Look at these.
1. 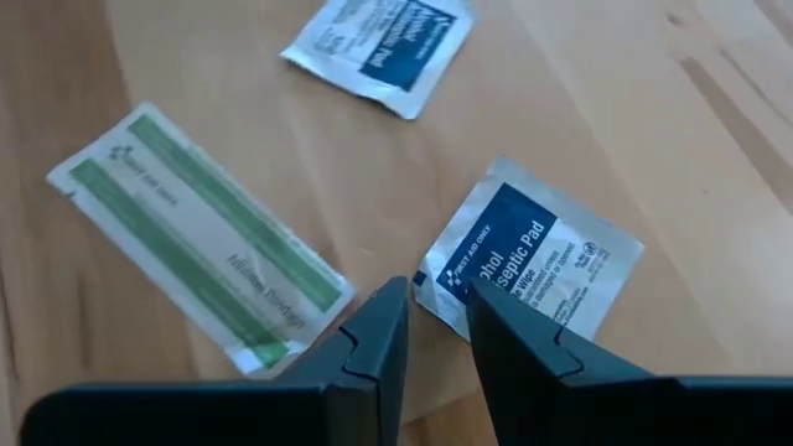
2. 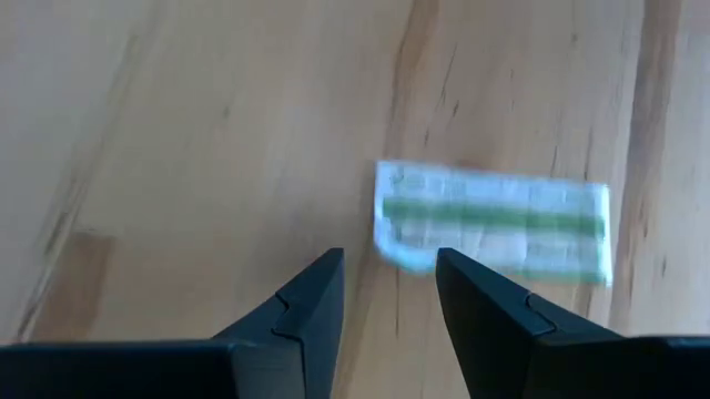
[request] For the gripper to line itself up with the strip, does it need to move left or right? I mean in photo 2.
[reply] Right
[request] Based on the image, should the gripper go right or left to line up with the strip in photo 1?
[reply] Left
